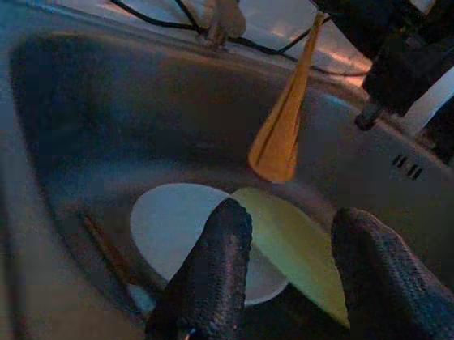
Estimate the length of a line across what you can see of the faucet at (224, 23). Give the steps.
Actual span ≈ 4.3 cm
Opposite edges: (211, 23), (246, 23)
Apparent span = 246 − 211 = 35 px
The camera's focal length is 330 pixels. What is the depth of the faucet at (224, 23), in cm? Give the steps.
Distance from the camera = focal length × actual span / apparent span = 330 × 4.3 / 35 = 40.5 cm
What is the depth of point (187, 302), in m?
0.062
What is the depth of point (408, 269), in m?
0.067
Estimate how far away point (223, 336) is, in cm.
5.9
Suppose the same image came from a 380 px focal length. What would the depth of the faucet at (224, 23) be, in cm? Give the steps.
Distance from the camera = focal length × actual span / apparent span = 380 × 4.3 / 35 = 46.7 cm
